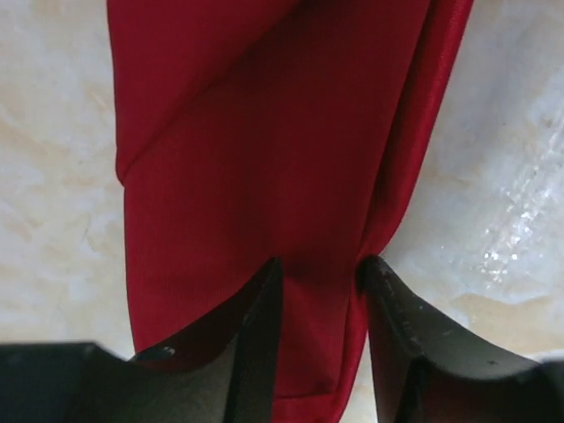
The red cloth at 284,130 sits 13 cm from the camera.
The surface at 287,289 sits 15 cm from the camera.
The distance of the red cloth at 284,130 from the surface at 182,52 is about 4 cm.
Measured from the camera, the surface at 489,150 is 12 cm away.
